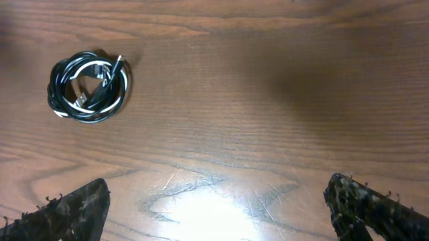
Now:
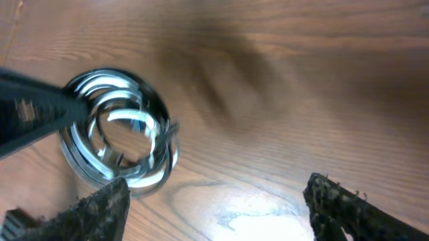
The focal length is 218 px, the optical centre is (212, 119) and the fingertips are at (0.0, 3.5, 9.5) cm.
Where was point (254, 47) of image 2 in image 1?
[159, 29]
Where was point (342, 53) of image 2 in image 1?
[235, 33]
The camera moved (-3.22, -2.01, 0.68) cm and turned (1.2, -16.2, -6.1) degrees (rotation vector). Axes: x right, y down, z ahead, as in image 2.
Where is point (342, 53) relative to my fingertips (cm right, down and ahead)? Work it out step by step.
Same point in image 1: (235, 33)
Lens distortion: small
With the camera's turn undone = (235, 33) rotated by (-1.2, 16.2, 6.1) degrees = (310, 38)
Parallax in x = 310 - 342 = -32 px
Pixels from centre = 310 - 212 = 98 px
Depth = (focal length * move right - pixels from centre * move ahead) / parallax = (218 * (-3.22) - 98 * 0.68) / (-32) = (-701.96 - 66.64) / (-32) = -768.6 / (-32) = 24.0 cm
Right of the camera = (x - centre x) * depth / focal length = (342 - 212) * 24.0 / 218 = 14.3 cm
Down from the camera = (y - centre y) * depth / focal length = (53 - 119) * 24.0 / 218 = -7.3 cm
Offset = (right, down, depth) - fingertips = (14.3, -7.3, 24.0) - (0.0, 3.5, 9.5) = (14.3, -10.8, 14.5) cm
Is that point where the fingertips would close? no
